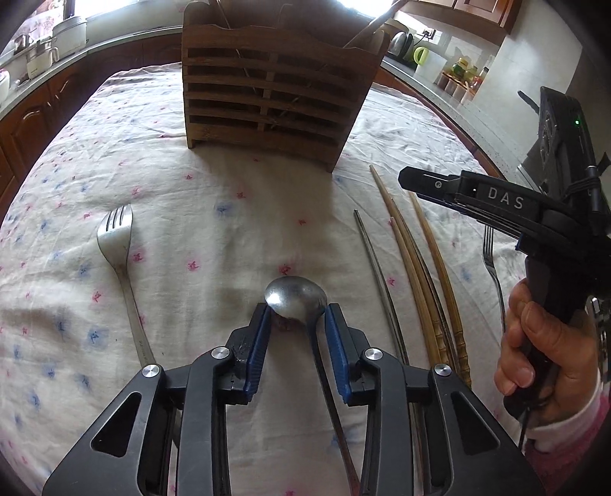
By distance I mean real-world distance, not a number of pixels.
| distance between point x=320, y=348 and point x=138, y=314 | 4.1 inches |
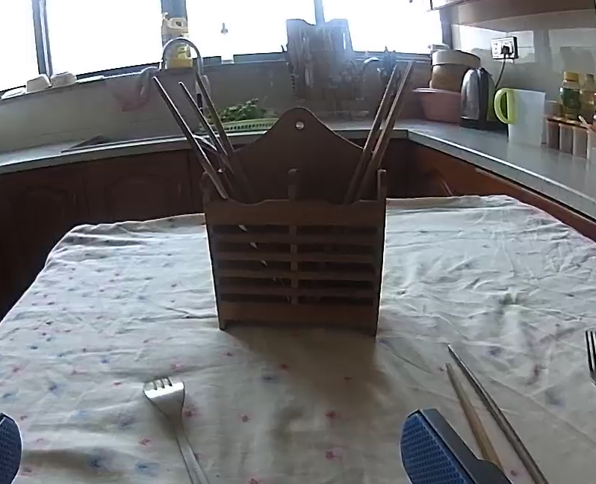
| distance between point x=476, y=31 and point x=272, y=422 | 82.3 inches |
